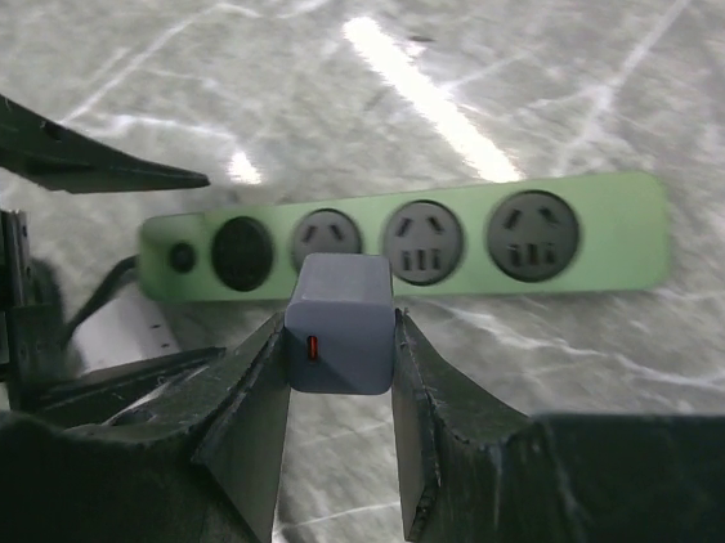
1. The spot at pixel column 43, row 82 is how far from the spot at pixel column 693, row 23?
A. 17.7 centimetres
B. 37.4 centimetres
B.
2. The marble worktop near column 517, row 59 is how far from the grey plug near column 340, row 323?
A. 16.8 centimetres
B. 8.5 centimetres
A.
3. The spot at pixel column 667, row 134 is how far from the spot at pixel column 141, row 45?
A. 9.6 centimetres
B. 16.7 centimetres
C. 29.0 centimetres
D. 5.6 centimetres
C.
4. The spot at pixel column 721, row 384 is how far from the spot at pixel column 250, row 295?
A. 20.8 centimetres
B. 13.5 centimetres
A.
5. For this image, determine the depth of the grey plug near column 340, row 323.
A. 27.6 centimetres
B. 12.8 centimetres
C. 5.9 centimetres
B.
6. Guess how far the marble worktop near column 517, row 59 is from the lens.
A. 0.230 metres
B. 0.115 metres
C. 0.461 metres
A.
